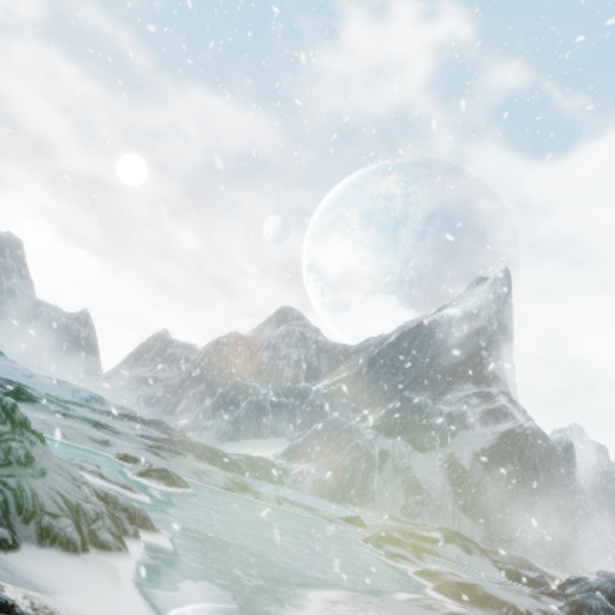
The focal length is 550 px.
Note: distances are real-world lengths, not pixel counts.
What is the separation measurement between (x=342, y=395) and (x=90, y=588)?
57.0 meters

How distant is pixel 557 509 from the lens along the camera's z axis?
3830cm

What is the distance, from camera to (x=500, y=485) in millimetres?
38865

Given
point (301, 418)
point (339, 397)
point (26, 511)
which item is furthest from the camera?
point (339, 397)

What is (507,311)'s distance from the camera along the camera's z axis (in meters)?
71.1

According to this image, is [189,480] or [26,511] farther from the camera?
[189,480]

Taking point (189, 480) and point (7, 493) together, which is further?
point (189, 480)

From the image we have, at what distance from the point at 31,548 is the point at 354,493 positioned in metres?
34.2

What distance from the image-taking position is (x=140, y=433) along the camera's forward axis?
24351mm

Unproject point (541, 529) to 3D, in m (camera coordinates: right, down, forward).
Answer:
(16.09, 15.47, 36.55)

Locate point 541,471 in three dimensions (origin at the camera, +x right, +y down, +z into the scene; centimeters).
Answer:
(1740, 1248, 4035)

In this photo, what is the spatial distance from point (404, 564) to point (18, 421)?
649cm

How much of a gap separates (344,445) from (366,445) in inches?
66.0

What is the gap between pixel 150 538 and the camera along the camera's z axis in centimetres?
392

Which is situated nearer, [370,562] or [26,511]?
[26,511]

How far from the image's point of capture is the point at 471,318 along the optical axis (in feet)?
224

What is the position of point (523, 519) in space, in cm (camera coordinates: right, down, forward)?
(1490, 1488, 3688)

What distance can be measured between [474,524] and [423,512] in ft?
12.4

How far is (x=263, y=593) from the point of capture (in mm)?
3833

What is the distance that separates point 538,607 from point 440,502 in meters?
32.7

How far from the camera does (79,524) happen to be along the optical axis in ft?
10.1

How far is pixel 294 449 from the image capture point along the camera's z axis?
37089 mm

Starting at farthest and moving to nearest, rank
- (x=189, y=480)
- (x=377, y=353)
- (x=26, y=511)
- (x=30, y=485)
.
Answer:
(x=377, y=353)
(x=189, y=480)
(x=30, y=485)
(x=26, y=511)
